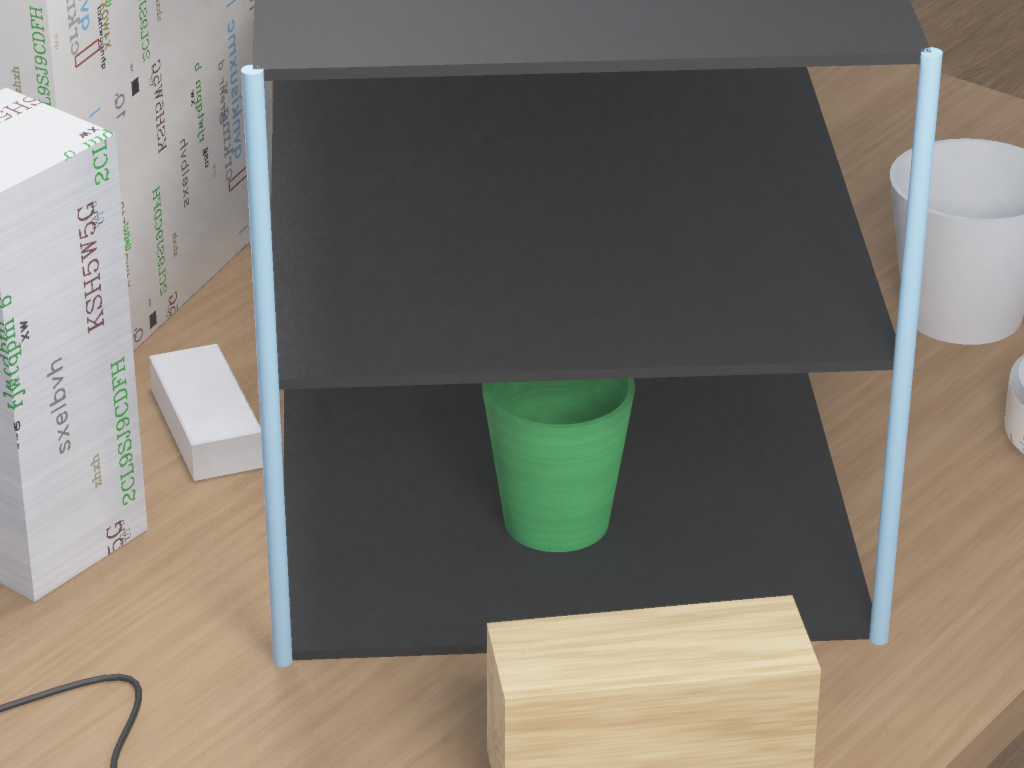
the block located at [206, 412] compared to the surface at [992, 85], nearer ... The block located at [206, 412]
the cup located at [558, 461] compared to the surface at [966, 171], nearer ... The cup located at [558, 461]
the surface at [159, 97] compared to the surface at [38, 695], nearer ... The surface at [38, 695]
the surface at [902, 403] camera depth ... 122 cm
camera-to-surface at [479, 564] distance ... 133 cm
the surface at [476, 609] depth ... 131 cm
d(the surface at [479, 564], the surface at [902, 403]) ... 23 cm
